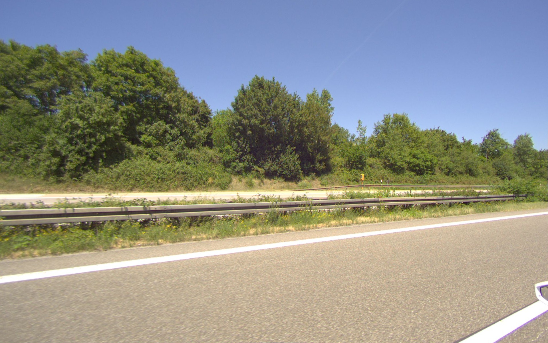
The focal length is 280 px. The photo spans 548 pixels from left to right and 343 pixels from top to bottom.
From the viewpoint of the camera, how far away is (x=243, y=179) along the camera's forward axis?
3234 centimetres

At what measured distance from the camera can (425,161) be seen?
49918 millimetres

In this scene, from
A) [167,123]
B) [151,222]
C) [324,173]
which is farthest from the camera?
[324,173]

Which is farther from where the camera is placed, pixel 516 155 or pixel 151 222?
pixel 516 155

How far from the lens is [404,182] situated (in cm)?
4662

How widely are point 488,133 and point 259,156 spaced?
6929cm

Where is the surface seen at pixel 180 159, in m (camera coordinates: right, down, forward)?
(-10.33, -1.47, 30.49)

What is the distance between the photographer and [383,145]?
5135cm

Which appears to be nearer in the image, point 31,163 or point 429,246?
point 429,246

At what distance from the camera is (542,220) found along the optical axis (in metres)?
9.91

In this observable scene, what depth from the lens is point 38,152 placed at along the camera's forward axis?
2380 cm

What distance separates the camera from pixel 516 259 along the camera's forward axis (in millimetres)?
5149

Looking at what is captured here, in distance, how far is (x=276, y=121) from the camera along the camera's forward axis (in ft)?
117

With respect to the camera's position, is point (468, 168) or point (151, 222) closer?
point (151, 222)

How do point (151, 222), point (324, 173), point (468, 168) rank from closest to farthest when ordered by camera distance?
point (151, 222) → point (324, 173) → point (468, 168)

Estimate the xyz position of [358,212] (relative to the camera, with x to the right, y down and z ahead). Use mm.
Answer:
(2958, 1345, 10140)

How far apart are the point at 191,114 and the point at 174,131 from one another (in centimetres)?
770

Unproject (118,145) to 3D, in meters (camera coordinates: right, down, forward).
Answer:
(-15.78, -2.74, 28.12)

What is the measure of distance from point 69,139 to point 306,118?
2526 centimetres

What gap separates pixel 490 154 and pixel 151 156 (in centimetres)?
8127

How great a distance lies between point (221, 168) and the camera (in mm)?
31771

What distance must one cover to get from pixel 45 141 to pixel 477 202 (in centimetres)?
3265

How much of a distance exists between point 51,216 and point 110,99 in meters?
23.4
